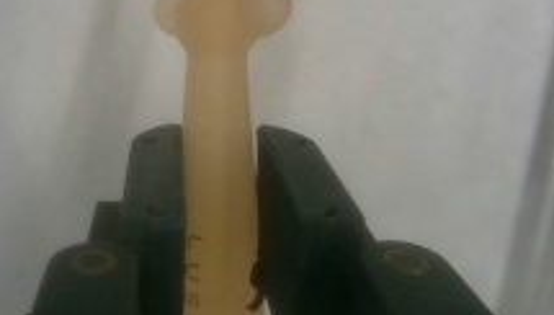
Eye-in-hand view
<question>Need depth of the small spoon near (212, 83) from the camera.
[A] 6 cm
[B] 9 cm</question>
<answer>[B]</answer>
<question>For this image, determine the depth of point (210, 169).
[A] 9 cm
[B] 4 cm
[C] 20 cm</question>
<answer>[A]</answer>
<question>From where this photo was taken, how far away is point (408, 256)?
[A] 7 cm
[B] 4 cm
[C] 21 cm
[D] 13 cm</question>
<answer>[A]</answer>
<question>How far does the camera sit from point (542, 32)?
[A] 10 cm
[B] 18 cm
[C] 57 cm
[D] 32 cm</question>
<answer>[B]</answer>
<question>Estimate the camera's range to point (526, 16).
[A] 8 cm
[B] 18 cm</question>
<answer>[B]</answer>
